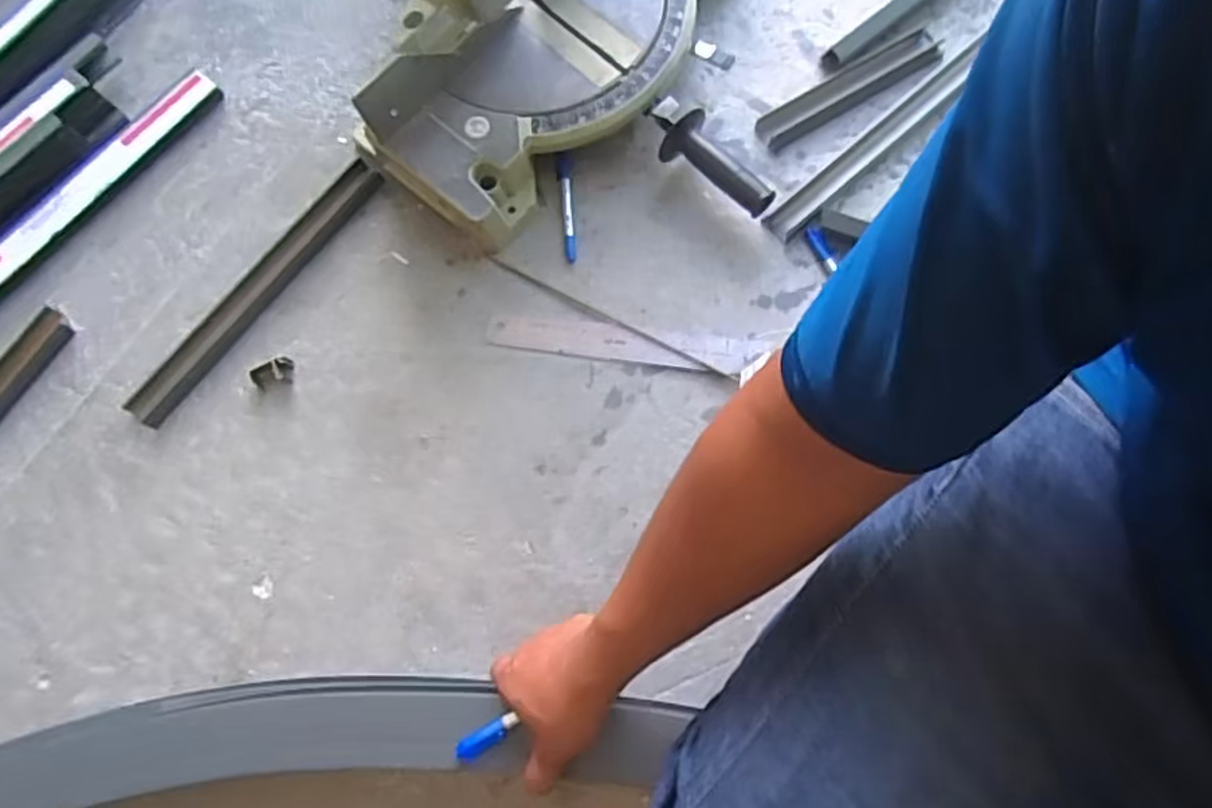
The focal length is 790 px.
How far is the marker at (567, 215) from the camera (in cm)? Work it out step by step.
Opposite edges: (562, 153), (571, 265)
True span across the view: about 11.8 cm
Span in pixels = sqrt((571 - 562)^2 + (265 - 153)^2) = 112 px
Distance = focal length * true span / span in pixels = 790 * 11.8 / 112 = 83.2 cm
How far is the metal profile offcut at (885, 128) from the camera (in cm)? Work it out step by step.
Opposite edges: (767, 227), (981, 44)
True span across the view: about 29.9 cm
Span in pixels = sqrt((981 - 767)^2 + (227 - 44)^2) = 282 px
Distance = focal length * true span / span in pixels = 790 * 29.9 / 282 = 83.8 cm
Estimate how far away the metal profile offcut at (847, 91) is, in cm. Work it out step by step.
Opposite edges: (759, 139), (932, 39)
True span across the view: about 21.8 cm
Span in pixels = sqrt((932 - 759)^2 + (139 - 39)^2) = 200 px
Distance = focal length * true span / span in pixels = 790 * 21.8 / 200 = 86.1 cm
